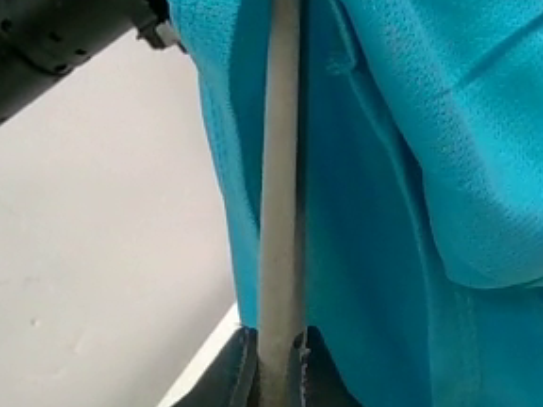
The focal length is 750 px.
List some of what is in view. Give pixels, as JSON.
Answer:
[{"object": "hanger", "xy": [281, 132]}]

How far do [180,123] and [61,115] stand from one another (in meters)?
0.15

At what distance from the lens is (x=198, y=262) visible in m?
0.98

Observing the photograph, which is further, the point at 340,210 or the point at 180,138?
the point at 180,138

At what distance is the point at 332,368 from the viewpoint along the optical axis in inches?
4.60

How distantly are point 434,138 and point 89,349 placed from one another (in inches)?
30.98

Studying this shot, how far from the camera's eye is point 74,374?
882 millimetres

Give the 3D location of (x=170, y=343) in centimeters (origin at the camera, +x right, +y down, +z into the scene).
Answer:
(-12.9, 18.1, 95.8)

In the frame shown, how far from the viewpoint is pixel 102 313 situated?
89.9 cm

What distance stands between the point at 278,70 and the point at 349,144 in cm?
3.1

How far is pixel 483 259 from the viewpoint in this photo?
0.18 m

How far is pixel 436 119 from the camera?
0.17 m

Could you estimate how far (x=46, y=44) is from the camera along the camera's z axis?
1.054 feet

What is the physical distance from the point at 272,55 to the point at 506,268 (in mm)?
78

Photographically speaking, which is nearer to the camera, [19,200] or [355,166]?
[355,166]

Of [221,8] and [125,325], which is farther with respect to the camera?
[125,325]

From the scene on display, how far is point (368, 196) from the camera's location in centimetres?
18.1

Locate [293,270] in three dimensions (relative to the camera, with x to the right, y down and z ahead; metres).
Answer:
(0.004, 0.012, 0.137)
